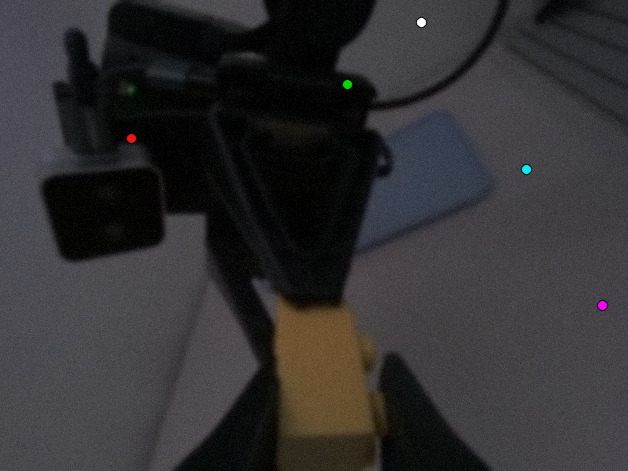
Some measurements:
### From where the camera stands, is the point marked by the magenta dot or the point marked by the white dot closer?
point marked by the magenta dot

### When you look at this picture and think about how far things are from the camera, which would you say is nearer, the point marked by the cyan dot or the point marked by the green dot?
point marked by the green dot

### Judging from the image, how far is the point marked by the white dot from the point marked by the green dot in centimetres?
73

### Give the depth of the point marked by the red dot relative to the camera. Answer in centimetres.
15

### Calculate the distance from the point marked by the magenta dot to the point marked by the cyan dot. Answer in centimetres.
22

